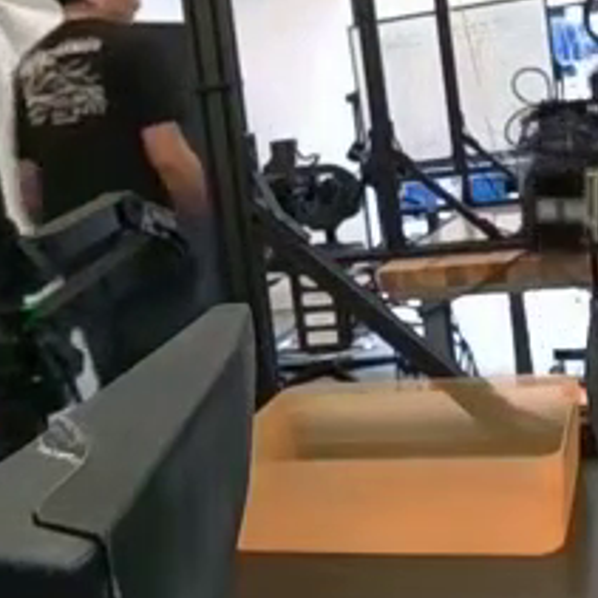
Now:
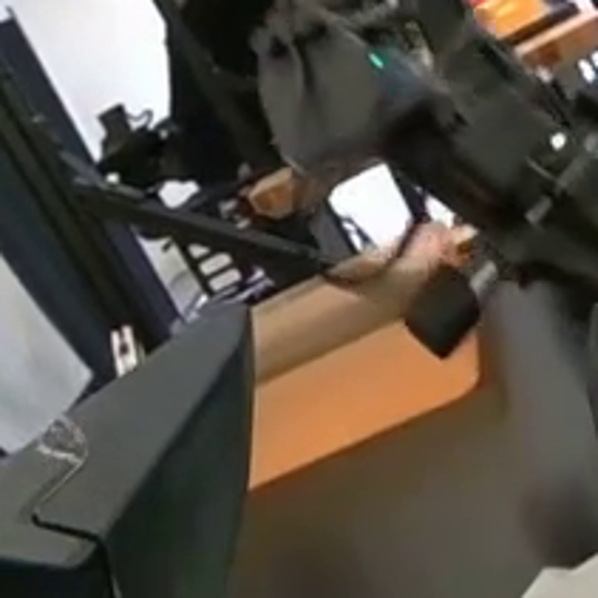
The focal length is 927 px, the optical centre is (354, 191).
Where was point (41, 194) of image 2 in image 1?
[221, 198]
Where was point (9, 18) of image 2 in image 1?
hidden
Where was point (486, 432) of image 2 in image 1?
out of view
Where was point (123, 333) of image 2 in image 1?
hidden
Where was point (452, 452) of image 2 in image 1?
out of view
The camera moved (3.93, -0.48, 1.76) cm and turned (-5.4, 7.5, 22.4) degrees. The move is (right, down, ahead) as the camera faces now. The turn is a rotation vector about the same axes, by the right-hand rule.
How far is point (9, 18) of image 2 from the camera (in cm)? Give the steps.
Same point in image 1: hidden, so can't triangulate
Depth ≈ 368.7 cm
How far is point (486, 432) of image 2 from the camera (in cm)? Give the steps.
Same point in image 1: out of view, so can't triangulate
Depth ≈ 54.3 cm
